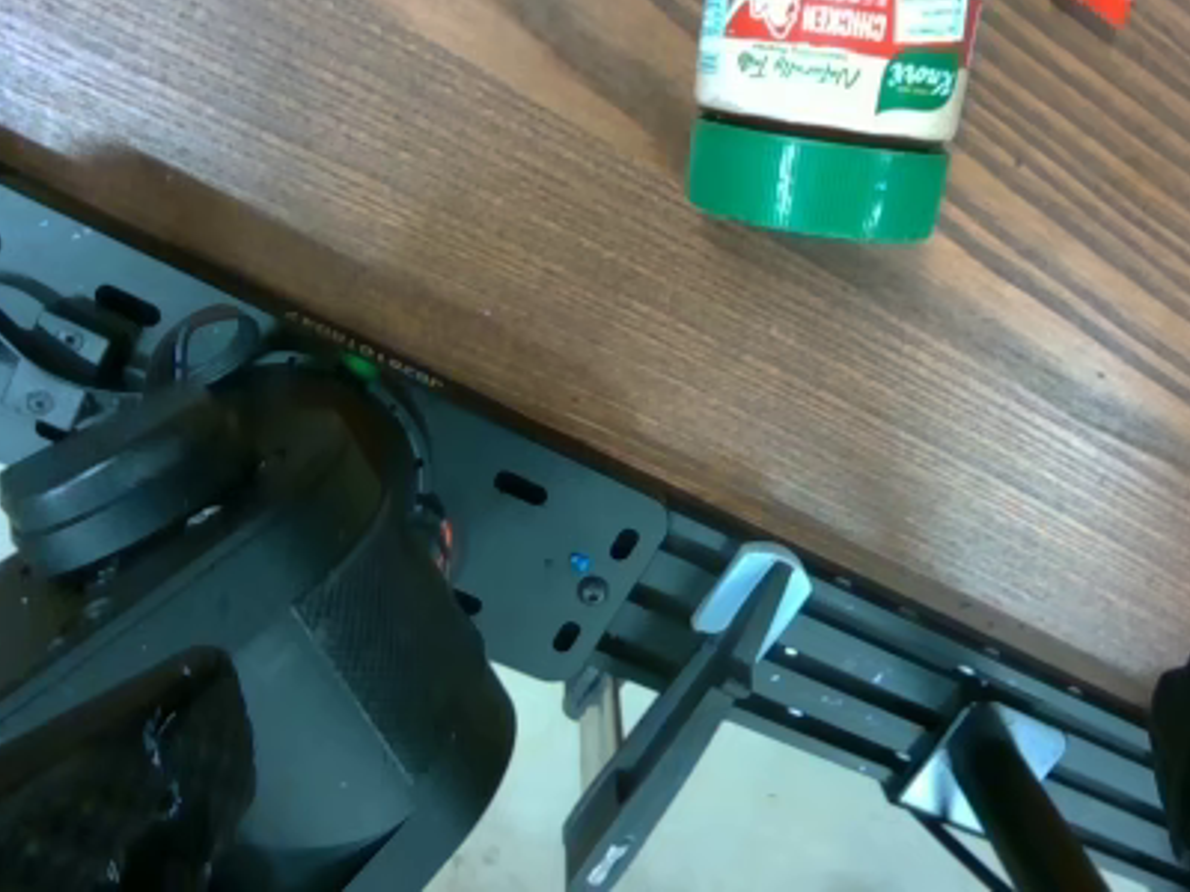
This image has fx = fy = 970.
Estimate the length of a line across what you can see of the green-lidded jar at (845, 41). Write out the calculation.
True span ≈ 6.3 cm
Edges: (705, 18), (969, 62)
Apparent span = √((969 − 705)² + (62 − 18)²) = 268 px
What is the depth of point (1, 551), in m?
0.276
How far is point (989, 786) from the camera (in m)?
0.314
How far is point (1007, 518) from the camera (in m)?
0.336
